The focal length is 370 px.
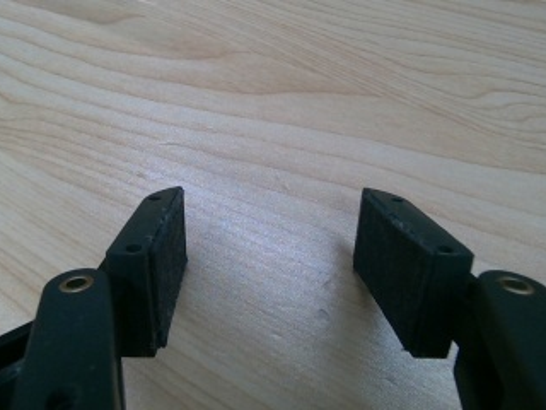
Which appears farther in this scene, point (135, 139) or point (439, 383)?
point (135, 139)

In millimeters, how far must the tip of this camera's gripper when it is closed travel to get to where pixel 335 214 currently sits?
22

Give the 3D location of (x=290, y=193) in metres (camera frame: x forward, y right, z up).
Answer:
(0.122, 0.006, 0.004)

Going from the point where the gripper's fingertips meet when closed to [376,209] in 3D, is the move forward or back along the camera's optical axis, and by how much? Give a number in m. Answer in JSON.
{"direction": "back", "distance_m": 0.024}

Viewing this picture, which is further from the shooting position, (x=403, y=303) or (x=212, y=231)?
(x=212, y=231)

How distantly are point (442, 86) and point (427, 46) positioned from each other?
0.077ft

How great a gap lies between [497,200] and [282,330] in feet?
0.273

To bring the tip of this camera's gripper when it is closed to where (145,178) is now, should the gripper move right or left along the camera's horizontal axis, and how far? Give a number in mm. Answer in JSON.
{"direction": "left", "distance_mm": 42}

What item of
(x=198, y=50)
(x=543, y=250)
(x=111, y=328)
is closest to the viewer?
(x=111, y=328)

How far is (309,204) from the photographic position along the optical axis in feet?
0.397

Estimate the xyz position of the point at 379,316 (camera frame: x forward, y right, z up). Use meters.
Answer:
(0.105, 0.029, -0.031)

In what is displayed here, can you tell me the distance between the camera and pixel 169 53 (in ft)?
0.494

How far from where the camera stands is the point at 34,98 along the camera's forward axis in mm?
134

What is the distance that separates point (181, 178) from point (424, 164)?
0.083 m

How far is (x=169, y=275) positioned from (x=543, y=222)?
11.7cm

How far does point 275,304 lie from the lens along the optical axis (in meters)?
0.104

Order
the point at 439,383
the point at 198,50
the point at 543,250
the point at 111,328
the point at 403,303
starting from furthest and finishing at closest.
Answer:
the point at 198,50, the point at 543,250, the point at 439,383, the point at 403,303, the point at 111,328

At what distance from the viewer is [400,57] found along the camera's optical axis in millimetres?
159

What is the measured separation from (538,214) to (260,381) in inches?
4.04

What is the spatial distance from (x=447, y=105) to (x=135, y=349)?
0.452ft

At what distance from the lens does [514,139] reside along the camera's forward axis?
0.461 feet

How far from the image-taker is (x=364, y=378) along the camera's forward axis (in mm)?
97

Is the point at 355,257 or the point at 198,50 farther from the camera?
the point at 198,50

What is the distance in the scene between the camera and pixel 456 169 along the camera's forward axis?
13.2 centimetres

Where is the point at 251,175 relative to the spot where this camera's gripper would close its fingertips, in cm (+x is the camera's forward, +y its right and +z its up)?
(1.2, -0.7, 1.6)

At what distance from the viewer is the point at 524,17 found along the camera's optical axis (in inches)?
6.95

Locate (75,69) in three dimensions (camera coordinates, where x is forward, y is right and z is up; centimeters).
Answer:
(14.3, -7.9, 5.5)
